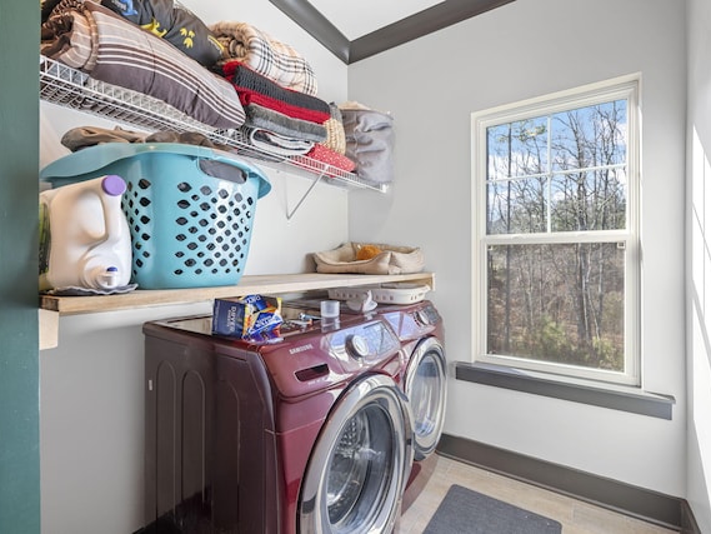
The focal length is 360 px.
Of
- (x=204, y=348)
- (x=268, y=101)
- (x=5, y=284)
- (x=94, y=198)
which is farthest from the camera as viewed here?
(x=268, y=101)

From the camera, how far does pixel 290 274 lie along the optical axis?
1970mm

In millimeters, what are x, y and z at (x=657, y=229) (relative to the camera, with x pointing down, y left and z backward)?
(-163, -1316, -1536)

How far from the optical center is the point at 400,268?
1.93 m

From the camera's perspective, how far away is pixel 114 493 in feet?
4.25

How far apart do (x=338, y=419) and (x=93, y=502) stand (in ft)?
3.13

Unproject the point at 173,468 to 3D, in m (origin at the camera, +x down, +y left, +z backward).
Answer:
(0.68, 0.62, -1.21)

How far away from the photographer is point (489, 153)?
2.04 meters

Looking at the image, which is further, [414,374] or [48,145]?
[414,374]

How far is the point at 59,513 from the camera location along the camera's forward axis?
1164 millimetres

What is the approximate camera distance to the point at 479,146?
6.66 feet

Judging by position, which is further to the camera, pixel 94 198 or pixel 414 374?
pixel 414 374

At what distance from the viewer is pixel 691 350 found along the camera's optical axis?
141 centimetres

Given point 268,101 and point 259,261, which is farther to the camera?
point 259,261

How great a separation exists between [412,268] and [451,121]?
0.88 meters

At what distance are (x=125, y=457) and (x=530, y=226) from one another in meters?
2.11

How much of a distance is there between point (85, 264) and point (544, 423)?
79.1 inches

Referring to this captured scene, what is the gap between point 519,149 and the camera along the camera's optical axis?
1959 millimetres

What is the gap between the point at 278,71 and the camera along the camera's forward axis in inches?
57.4

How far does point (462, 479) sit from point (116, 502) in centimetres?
157

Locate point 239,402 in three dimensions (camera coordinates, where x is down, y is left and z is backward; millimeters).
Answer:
(380, 326, -1002)

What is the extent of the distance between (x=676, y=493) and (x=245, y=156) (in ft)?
7.85

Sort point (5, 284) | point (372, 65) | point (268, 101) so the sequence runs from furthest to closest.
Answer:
point (372, 65), point (268, 101), point (5, 284)
